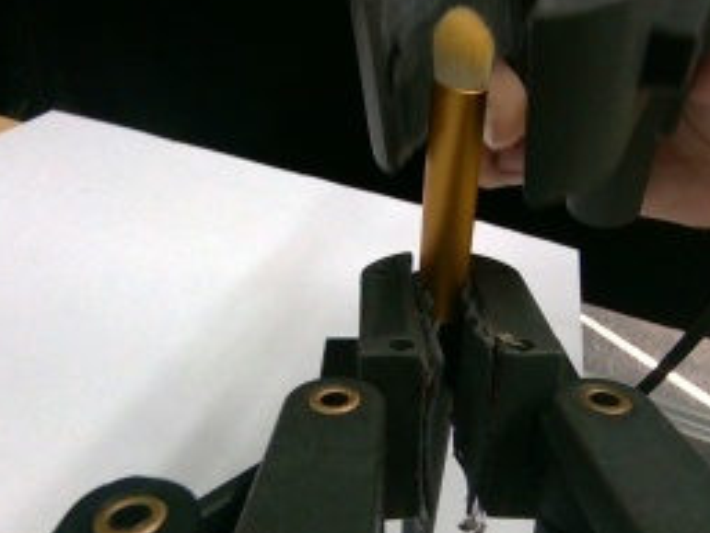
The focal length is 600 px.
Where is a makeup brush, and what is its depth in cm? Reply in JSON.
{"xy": [462, 45], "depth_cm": 7.6}
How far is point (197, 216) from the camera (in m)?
0.46
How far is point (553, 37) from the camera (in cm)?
6.1
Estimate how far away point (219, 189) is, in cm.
49.8
